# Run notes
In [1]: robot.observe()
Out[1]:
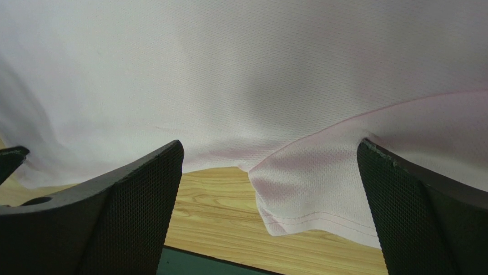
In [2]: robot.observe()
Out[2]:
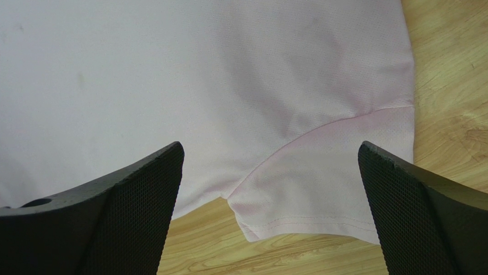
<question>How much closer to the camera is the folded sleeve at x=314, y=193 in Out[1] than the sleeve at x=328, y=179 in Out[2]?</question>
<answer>6.6 cm</answer>
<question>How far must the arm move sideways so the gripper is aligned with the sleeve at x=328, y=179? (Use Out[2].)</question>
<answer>right by 4.7 cm</answer>
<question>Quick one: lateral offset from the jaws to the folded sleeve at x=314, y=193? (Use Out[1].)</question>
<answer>right by 2.6 cm</answer>
